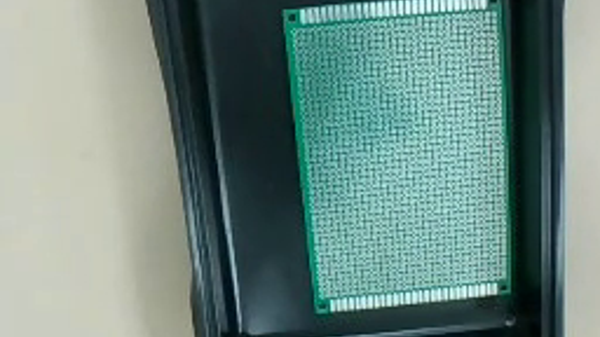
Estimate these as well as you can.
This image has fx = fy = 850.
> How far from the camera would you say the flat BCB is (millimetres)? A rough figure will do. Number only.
314
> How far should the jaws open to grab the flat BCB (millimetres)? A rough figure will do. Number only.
79
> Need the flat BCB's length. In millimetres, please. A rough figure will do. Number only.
118
